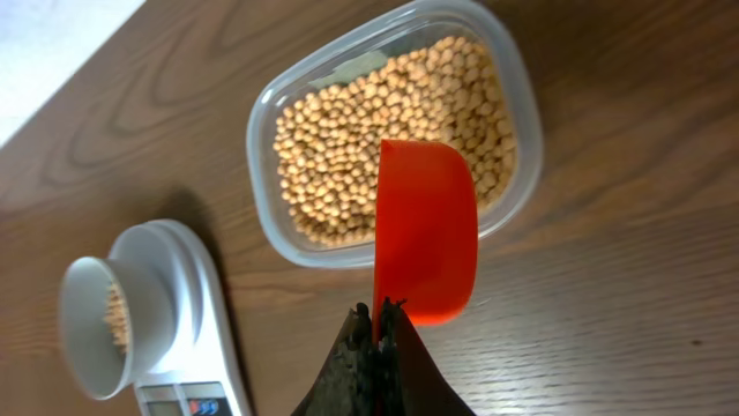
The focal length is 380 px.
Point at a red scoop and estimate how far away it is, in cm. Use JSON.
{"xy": [427, 208], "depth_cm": 10.8}
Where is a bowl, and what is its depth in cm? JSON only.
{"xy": [427, 21], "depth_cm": 18.0}
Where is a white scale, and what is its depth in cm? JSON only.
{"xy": [191, 385], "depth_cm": 35.4}
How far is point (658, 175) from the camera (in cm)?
18.9
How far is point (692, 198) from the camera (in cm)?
18.2
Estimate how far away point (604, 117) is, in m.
0.200
